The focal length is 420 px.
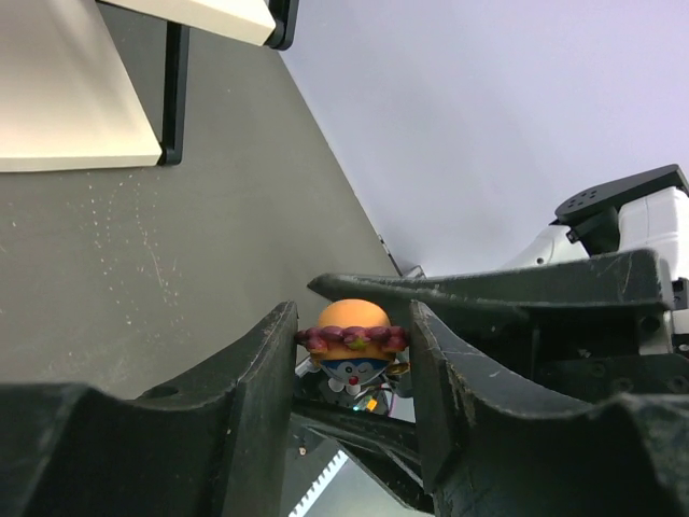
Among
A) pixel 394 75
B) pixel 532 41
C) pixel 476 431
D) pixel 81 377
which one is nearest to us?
pixel 476 431

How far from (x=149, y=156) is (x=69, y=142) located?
2.85 inches

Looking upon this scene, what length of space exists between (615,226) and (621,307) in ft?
1.123

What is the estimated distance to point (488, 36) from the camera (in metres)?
0.622

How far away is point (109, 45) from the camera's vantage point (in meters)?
0.455

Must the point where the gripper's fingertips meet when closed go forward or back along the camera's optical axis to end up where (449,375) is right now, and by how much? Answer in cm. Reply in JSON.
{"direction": "back", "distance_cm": 6.2}

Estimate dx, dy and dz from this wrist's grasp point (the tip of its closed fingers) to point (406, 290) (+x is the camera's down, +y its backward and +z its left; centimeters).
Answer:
(-0.7, -2.2, -2.2)

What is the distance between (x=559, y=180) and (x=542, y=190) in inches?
1.09

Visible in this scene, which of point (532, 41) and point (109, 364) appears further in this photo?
point (532, 41)

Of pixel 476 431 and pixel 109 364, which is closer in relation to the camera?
pixel 476 431

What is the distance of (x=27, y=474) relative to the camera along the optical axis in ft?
0.107

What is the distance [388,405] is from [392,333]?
50.4 cm

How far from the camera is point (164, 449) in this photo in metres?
0.052

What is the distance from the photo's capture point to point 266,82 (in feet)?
2.277

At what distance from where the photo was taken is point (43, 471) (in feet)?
0.112

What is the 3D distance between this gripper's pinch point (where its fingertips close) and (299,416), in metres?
0.042

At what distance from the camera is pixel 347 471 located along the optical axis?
1.680ft

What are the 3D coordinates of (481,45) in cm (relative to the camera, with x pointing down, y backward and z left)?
(-32.2, -63.0, -19.9)

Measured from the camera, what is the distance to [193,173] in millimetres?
512

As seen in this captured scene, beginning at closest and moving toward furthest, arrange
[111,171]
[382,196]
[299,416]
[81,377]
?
[299,416] → [81,377] → [111,171] → [382,196]

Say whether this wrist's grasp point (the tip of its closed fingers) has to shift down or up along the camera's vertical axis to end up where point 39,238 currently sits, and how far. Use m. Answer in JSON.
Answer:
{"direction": "up", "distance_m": 0.037}

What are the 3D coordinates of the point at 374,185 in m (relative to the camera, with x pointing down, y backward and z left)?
(-0.136, -0.783, -0.045)

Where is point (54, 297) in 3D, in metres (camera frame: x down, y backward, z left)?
(0.033, -0.355, 0.253)

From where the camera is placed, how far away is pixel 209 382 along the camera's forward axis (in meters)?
0.080

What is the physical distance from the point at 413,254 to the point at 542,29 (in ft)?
1.322

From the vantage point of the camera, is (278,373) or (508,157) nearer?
(278,373)

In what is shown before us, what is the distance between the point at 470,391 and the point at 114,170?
46.8 centimetres
